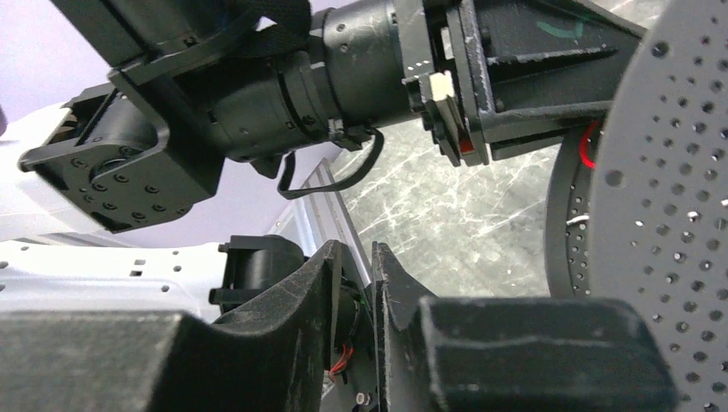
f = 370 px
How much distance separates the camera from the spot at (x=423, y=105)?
12.9 centimeters
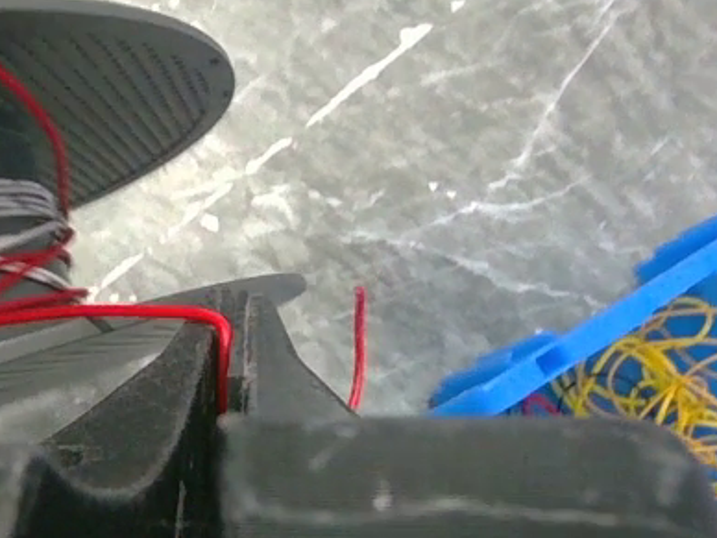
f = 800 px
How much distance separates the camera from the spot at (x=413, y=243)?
42.5 centimeters
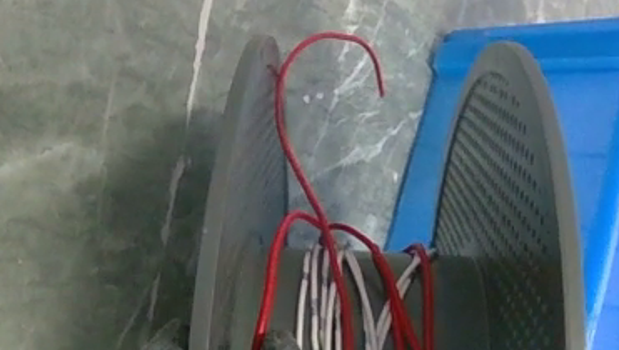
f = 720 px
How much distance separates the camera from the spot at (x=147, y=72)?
24.0 centimeters
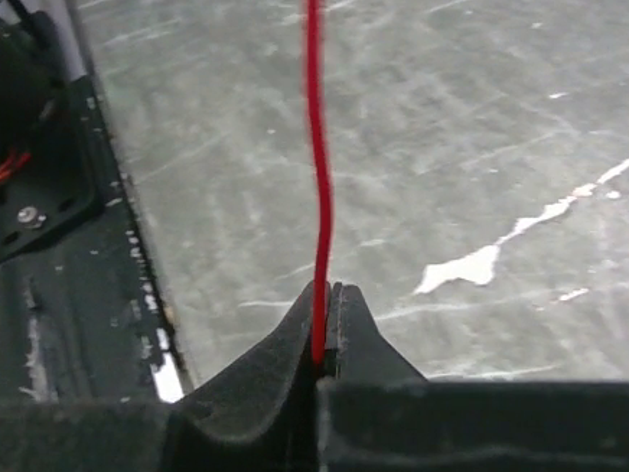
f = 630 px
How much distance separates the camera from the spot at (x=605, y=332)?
22.9 centimeters
